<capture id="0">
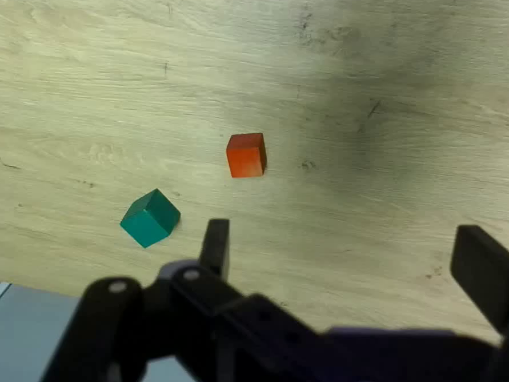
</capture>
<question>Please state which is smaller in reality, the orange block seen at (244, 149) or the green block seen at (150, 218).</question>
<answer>The orange block.</answer>
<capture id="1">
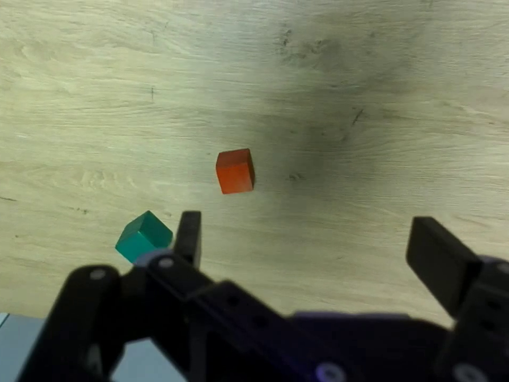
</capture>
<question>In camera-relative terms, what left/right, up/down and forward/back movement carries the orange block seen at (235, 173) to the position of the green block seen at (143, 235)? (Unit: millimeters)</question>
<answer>Left: 124 mm / down: 82 mm / forward: 60 mm.</answer>
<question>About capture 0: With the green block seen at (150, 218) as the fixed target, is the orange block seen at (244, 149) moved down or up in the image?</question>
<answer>Down.</answer>
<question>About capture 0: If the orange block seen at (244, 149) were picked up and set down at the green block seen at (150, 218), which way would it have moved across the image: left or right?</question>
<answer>Left.</answer>
